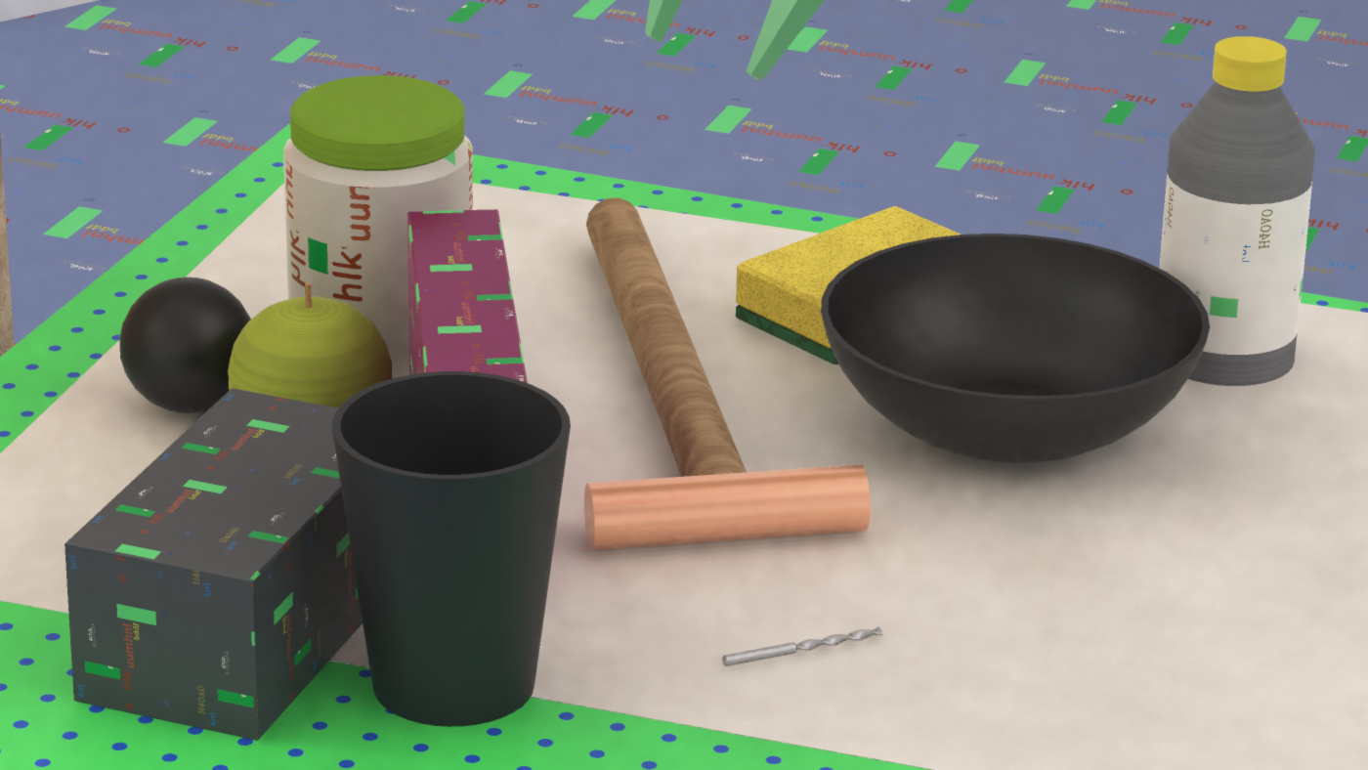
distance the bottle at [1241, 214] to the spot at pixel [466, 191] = 0.33 m
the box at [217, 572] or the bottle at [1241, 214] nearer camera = the box
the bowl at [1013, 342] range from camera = 1.68 m
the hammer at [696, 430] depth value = 1.57 m
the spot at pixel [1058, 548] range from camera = 1.54 m
